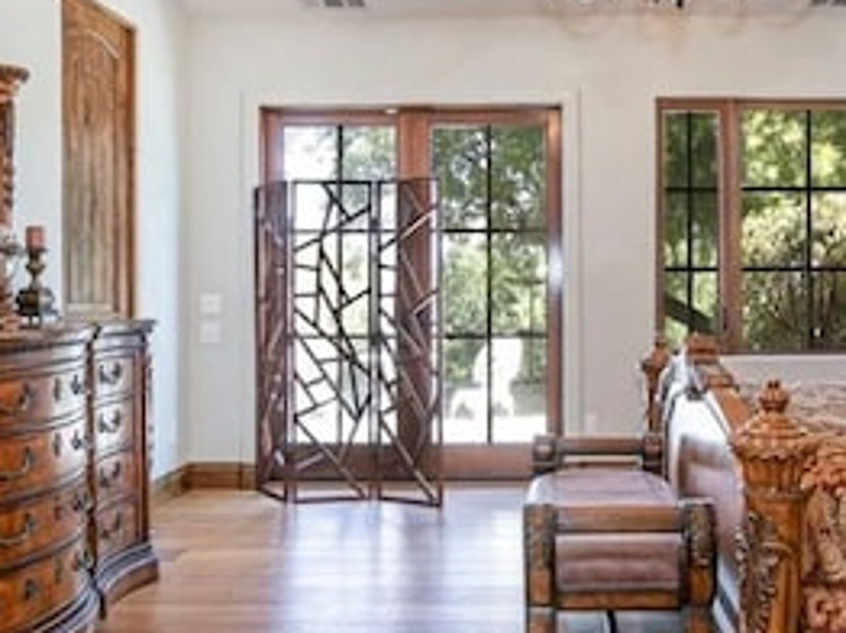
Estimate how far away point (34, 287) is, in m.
3.357
